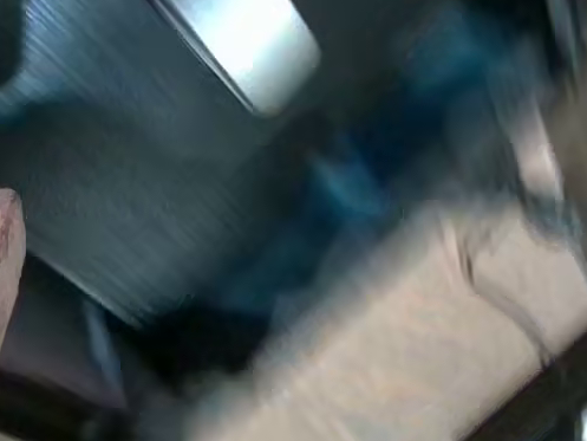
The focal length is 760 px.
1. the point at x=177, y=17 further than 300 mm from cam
no
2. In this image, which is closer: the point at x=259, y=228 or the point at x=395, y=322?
I'd say the point at x=259, y=228.
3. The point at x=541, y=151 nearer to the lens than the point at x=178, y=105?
no
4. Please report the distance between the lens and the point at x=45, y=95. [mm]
Around 188 mm.
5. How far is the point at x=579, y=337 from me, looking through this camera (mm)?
It's roughly 585 mm from the lens.
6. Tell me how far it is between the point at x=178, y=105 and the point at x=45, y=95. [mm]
It's about 35 mm.
